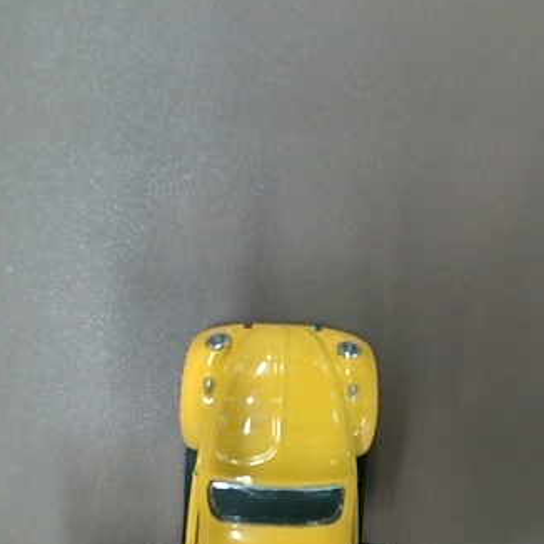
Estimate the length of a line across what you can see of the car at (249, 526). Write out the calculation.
Physical span ≈ 3.7 cm
Opposite edges: (185, 525), (358, 528)
Apparent span = sqrt((358 - 185)^2 + (528 - 525)^2) = 173 px
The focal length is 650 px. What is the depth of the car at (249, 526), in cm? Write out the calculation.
Distance = focal length * physical span / apparent span = 650 * 3.7 / 173 = 13.9 cm
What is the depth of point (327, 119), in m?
0.163
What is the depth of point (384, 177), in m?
0.165
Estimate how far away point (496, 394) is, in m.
0.171
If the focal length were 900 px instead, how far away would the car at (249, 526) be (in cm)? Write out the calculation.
Distance = focal length * physical span / apparent span = 900 * 3.7 / 173 = 19.2 cm
